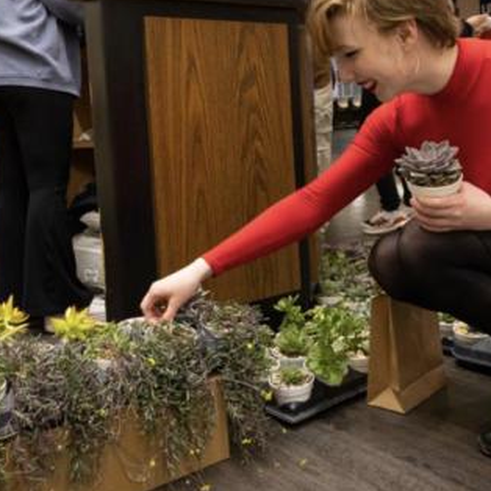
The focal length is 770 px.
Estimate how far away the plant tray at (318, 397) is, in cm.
152.7
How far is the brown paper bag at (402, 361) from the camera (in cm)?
150.6
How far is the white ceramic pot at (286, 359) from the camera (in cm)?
160.5
